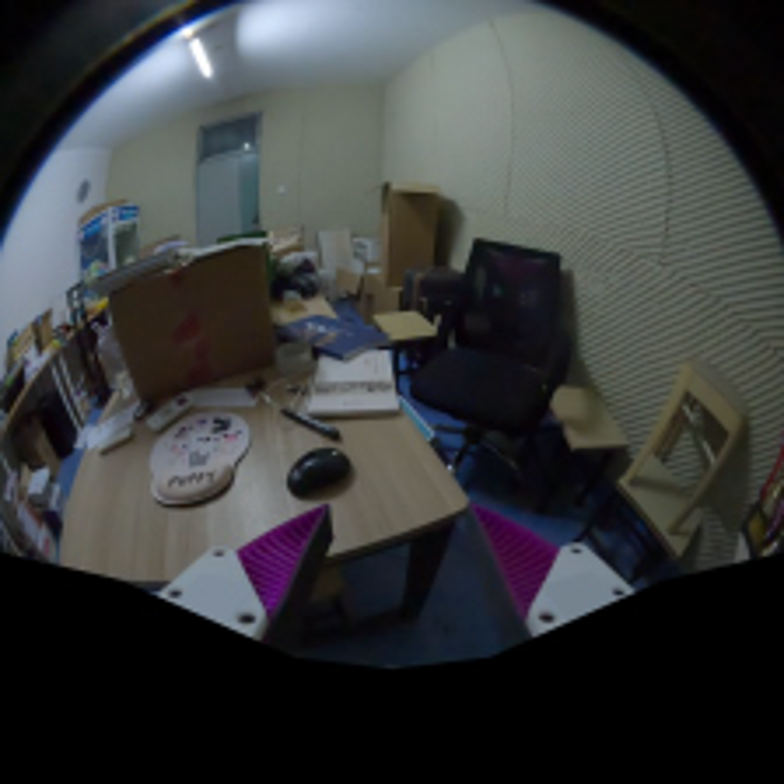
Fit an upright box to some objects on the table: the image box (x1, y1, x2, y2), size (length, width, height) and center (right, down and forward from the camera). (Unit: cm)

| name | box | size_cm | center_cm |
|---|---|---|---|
| black computer mouse | [287, 448, 350, 497] | [9.6, 5.0, 3.6] | [-11.5, 12.2, 44.6] |

